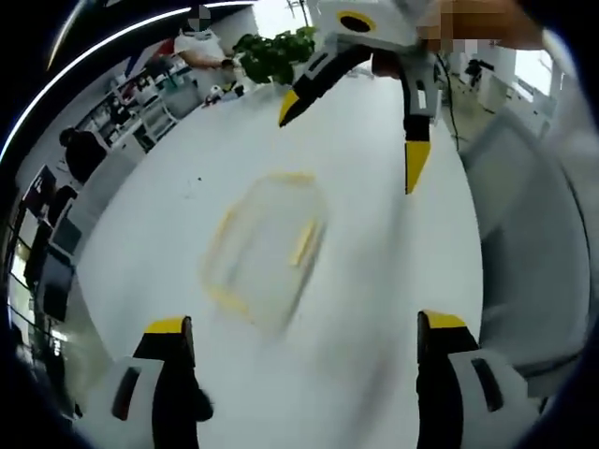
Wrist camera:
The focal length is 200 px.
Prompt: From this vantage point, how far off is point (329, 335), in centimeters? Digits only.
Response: 20.8

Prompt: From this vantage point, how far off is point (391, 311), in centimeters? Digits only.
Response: 20.9

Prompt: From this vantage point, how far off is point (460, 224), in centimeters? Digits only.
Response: 24.8

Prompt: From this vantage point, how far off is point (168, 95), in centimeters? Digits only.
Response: 174.3

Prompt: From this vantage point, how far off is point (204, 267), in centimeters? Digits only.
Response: 28.9

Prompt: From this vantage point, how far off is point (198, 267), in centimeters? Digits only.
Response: 29.2

